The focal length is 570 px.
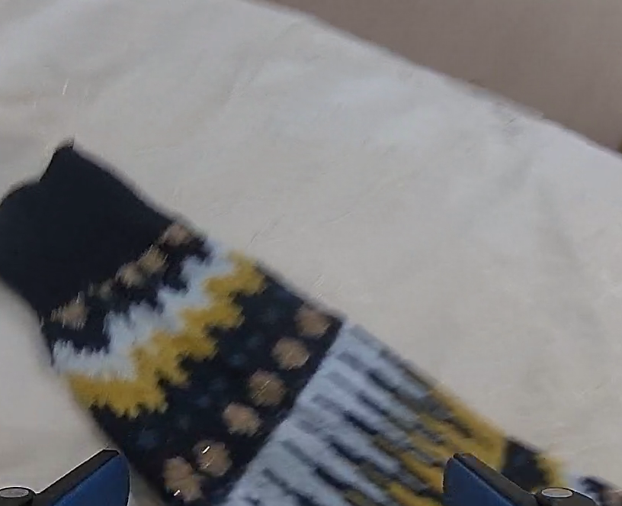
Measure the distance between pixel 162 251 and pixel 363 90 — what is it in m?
0.21

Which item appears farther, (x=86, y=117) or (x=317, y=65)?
(x=317, y=65)

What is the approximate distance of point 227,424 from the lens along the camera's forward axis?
0.594ft

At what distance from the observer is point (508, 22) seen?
3.404ft

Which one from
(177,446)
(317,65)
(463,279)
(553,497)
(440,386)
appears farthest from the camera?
(317,65)

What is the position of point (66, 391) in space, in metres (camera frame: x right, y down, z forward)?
(-0.080, 0.044, 0.171)

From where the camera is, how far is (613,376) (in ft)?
0.91

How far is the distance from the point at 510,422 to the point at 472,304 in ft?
0.21

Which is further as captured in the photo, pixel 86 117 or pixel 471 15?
pixel 471 15

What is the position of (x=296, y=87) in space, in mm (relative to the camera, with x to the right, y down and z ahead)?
(-8, -100, 336)

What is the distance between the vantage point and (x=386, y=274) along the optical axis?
26.1 centimetres

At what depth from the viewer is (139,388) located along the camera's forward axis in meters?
0.18

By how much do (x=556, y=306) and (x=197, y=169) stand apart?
0.20m

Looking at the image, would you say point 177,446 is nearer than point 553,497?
No

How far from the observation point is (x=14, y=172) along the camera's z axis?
22.0 centimetres

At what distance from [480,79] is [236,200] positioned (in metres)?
1.00

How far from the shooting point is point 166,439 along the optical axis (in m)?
0.17

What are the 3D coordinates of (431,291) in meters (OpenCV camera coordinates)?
(0.057, 0.017, 0.266)

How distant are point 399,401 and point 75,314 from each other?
4.82 inches

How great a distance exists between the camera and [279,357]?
0.670ft

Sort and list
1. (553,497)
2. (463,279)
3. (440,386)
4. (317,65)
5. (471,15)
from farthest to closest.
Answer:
(471,15) → (317,65) → (463,279) → (440,386) → (553,497)

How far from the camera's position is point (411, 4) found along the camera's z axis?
3.275 ft

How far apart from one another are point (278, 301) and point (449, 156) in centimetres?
19.3
